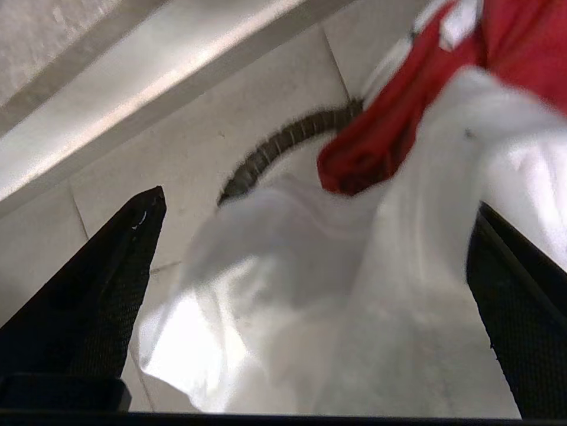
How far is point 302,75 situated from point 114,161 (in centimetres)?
38.0

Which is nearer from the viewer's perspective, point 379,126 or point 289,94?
point 379,126

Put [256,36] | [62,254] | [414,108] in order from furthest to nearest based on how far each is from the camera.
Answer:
1. [62,254]
2. [256,36]
3. [414,108]

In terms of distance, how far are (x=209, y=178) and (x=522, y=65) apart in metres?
0.54

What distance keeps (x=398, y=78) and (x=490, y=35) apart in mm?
47

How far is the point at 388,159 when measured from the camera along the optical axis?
20.0 centimetres

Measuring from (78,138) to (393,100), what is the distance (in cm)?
56.7

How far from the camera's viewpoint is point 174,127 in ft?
2.12

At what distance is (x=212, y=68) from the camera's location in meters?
0.55

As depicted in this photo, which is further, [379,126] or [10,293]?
[10,293]

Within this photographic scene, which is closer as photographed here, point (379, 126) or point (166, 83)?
point (379, 126)

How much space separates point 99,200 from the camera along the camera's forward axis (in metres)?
0.73

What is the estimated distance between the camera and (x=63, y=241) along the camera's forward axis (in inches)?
31.08

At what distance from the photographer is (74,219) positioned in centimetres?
76.6

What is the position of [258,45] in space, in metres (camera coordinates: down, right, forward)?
(-0.229, -0.035, 0.535)

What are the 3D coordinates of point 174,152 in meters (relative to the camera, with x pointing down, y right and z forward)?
(-0.103, -0.188, 0.659)

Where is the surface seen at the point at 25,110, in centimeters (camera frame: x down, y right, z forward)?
(-11.4, -29.1, 42.6)

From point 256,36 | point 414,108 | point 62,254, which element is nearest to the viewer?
point 414,108

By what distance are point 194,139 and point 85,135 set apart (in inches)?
6.71

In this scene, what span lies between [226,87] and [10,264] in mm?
683

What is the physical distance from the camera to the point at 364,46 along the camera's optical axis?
51.3cm

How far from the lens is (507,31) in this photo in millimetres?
153

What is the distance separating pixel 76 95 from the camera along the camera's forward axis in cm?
48.7
